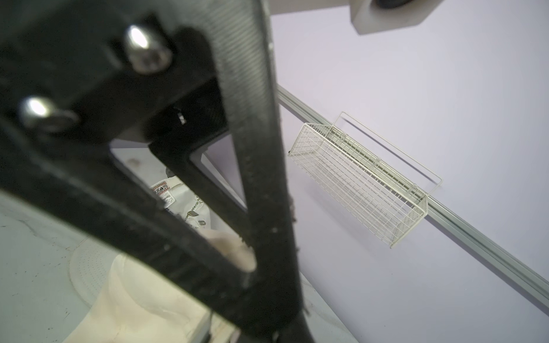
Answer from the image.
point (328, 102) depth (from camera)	55 centimetres
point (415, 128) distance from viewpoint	44 centimetres
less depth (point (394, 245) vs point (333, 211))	Point (394, 245)
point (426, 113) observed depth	43 centimetres
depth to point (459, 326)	44 centimetres
